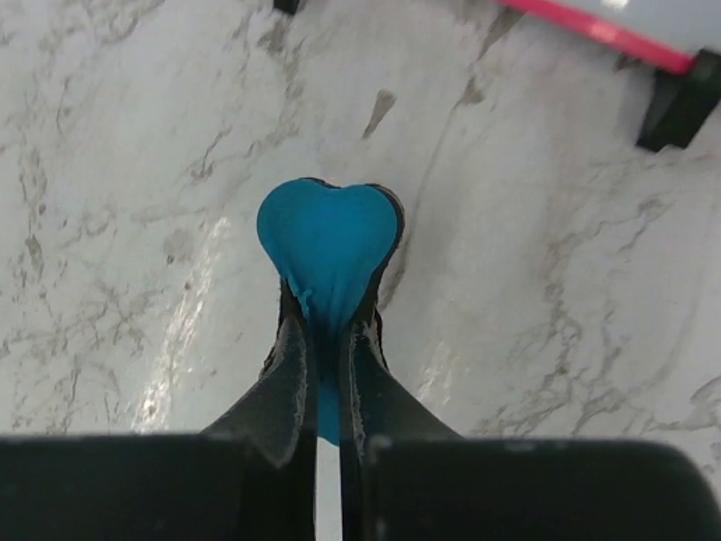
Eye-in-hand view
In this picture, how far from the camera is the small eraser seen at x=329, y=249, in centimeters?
about 13.9 cm
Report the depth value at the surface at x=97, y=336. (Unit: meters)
about 0.212 m
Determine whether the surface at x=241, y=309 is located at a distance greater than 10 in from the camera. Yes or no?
no
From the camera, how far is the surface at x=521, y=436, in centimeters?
about 21.1 cm
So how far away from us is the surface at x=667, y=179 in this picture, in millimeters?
about 212 mm
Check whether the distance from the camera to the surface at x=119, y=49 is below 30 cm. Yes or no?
yes
